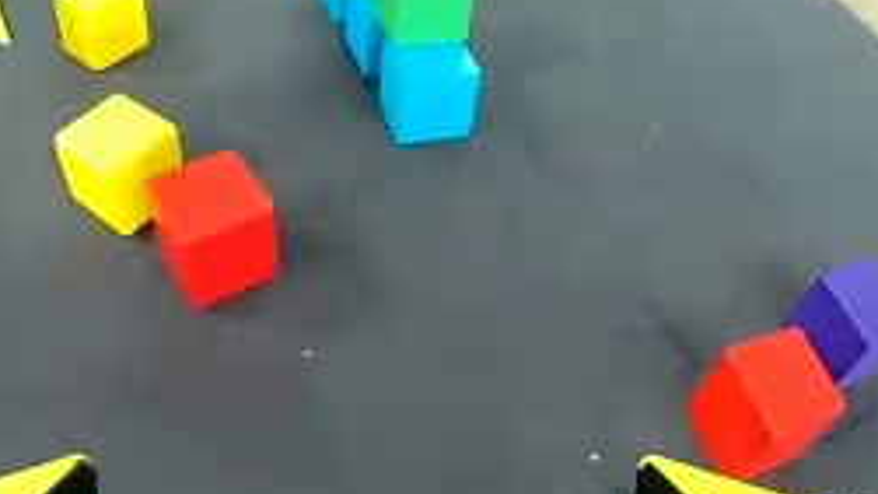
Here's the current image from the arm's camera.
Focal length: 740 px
- Against the purple cube @ (855, 313), is the yellow cube @ (103, 8) nearer to or farther from the camera? Reply closer or farther.
- farther
- Getting the red cube @ (211, 208) to the purple cube @ (855, 313) means moving it which way on screen, right or left?
- right
- Quick one: the red cube @ (211, 208) narrower than 5 cm?
- yep
- The yellow cube @ (103, 8) doesn't move. Which way, right or left, does the purple cube @ (855, 313) need to travel in the image to reach it?
- left
